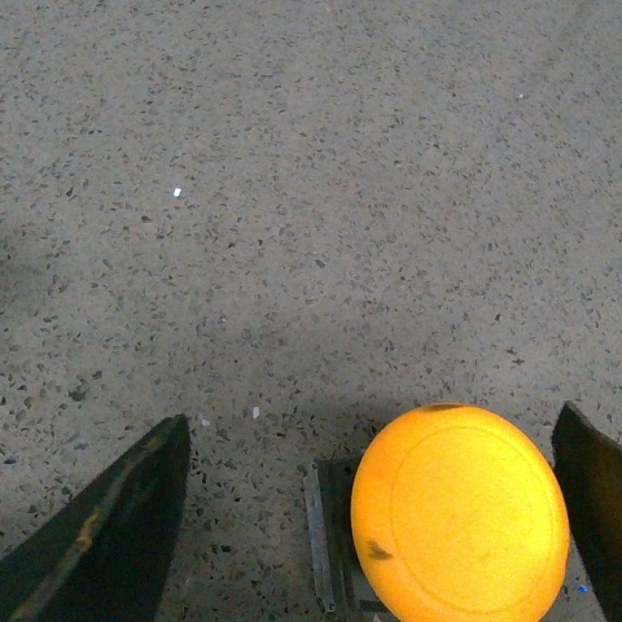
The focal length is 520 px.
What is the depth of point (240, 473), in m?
0.152
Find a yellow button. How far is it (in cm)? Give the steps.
Pixel: (460, 516)
Endpoints: (350, 513), (566, 513)
Size in pixels = 566 - 350 = 216 px
True size ≈ 3.7 cm
Distance from the camera = focal length · true size / size in pixels = 520 · 3.7 / 216 = 8.9 cm
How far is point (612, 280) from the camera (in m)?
0.216
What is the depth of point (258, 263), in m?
0.184
